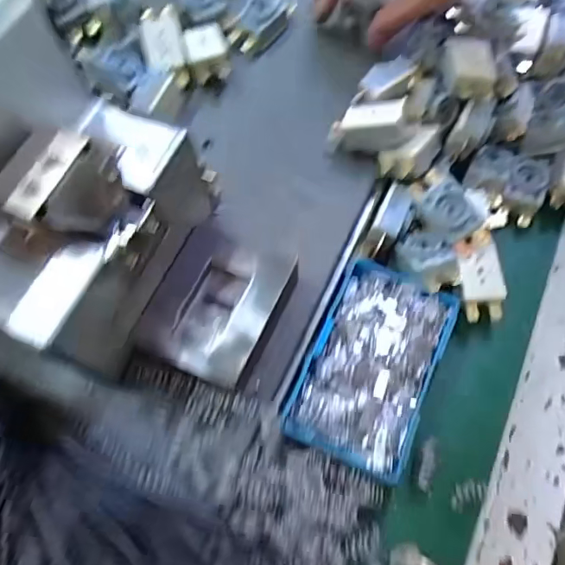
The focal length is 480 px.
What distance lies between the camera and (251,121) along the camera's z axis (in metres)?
0.35

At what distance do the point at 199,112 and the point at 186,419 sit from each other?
0.707 feet

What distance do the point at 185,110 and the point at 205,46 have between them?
0.05 metres

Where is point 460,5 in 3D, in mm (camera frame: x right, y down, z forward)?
(125, -195, 339)

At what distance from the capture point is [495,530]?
262 millimetres

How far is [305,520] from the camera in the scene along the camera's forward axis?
0.821ft

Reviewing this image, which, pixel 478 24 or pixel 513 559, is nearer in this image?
pixel 513 559

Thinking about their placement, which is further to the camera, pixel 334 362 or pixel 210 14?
pixel 210 14

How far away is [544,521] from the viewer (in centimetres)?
26.2

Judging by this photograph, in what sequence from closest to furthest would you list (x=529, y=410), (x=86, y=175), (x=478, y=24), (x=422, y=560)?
1. (x=86, y=175)
2. (x=422, y=560)
3. (x=529, y=410)
4. (x=478, y=24)

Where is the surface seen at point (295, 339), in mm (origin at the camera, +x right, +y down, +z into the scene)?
(7, 34, 283)

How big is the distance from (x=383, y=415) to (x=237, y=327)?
0.325 feet

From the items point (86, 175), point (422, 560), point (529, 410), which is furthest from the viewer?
point (529, 410)

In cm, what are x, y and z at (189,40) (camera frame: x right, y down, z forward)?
(-6.7, -17.5, 34.7)

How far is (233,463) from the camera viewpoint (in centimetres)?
25.4

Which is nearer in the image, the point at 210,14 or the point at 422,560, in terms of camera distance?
the point at 422,560

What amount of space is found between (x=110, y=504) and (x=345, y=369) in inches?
5.73

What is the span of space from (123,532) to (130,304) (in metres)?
0.12

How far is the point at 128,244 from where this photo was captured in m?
0.23

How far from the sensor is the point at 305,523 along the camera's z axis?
0.25 m

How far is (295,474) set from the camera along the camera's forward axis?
25.9 cm

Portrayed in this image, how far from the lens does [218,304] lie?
27.3 centimetres

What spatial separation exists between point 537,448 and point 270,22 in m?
0.34
